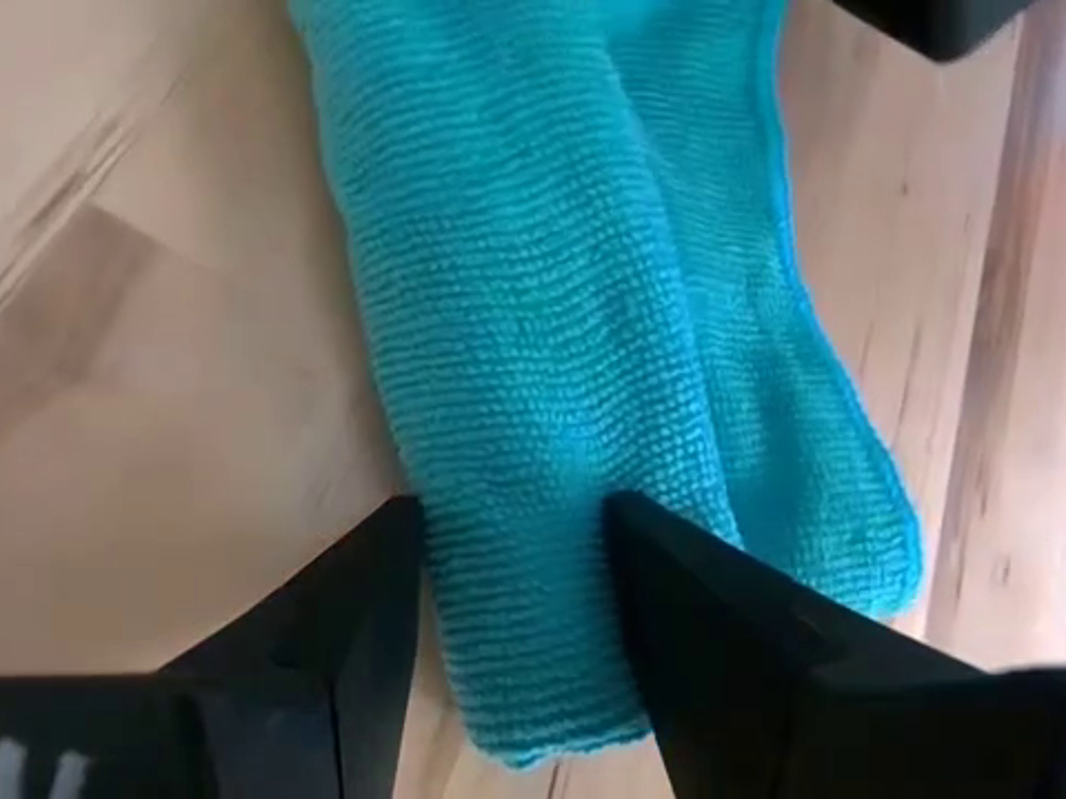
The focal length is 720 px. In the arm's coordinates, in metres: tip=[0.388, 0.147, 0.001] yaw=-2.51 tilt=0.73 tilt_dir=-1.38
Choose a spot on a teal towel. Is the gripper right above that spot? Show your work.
Teal towel: pixel (554, 132)
Going straight down, the gripper lands at: (517, 525)
Gap right in the image ~ 0.002 m
Gap up in the image ~ 0.062 m
Image right, in the arm's axes = (cos(yaw), sin(yaw)) = (cos(-2.51), sin(-2.51)) = (-0.807, -0.590)
Image up, in the arm's axes = (-sin(yaw), cos(yaw)) = (0.590, -0.807)
Move = gap right * image right + gap up * image up = 0.002 * (-0.807, -0.590) + 0.062 * (0.590, -0.807) = (0.035, -0.051) m
Target = tip + move = (0.388, 0.147) + (0.035, -0.051) = (0.423, 0.096) m
Distance to move = sqrt(0.035**2 + (-0.051)**2) = 0.062 m
Lined up (within 0.02 m)? 0.062 >= 0.02, so no
